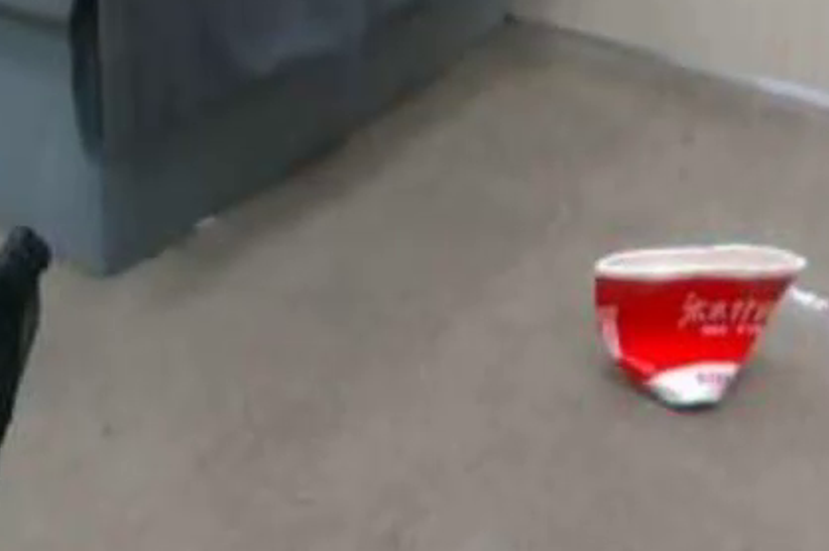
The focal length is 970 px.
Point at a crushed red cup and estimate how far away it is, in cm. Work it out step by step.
Location: (693, 318)
Opposite edges: (597, 327), (766, 327)
Size in the image = 766 − 597 = 169 px
Physical size ≈ 13.1 cm
Depth = focal length × physical size / size in the image = 970 × 13.1 / 169 = 75.2 cm
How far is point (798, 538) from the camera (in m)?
0.626
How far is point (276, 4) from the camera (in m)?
0.843
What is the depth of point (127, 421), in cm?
70.0
